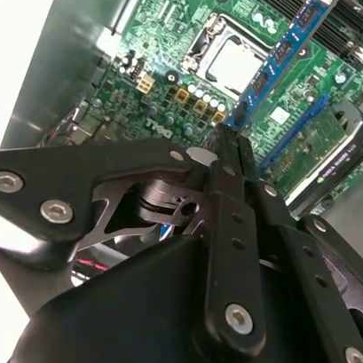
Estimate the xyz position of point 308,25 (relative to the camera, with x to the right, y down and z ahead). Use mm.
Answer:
(59, -73, 158)

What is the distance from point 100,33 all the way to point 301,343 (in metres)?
0.24

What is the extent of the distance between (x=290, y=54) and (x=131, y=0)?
6.13 inches

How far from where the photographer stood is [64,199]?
0.08m

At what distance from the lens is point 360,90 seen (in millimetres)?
274

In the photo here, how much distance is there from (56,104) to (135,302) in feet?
0.67

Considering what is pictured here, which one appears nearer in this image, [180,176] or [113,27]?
[180,176]

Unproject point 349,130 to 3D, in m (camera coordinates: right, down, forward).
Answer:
(0.113, -0.035, 0.228)

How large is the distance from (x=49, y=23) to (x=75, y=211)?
10.4cm

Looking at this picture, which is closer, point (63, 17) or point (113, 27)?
point (63, 17)

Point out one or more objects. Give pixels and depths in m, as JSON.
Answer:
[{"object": "ram", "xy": [287, 45], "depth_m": 0.166}]

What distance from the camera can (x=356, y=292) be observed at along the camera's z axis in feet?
0.33

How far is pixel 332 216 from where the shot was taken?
1.085 ft

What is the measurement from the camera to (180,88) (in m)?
0.29

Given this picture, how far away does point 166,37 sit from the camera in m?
0.27

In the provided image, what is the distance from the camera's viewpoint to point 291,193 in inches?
10.07

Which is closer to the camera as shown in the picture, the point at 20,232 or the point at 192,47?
the point at 20,232

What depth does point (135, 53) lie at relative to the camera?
284 mm
